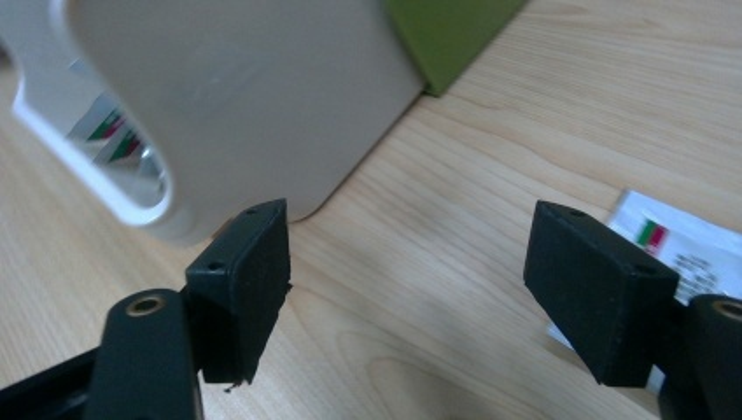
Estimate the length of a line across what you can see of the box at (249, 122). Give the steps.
Real span: about 15.8 cm
Opposite edges: (23, 122), (392, 122)
Span in pixels = 392 - 23 = 369 px
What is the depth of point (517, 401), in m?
0.12
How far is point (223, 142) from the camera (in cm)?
11.4
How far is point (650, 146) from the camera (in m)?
0.16
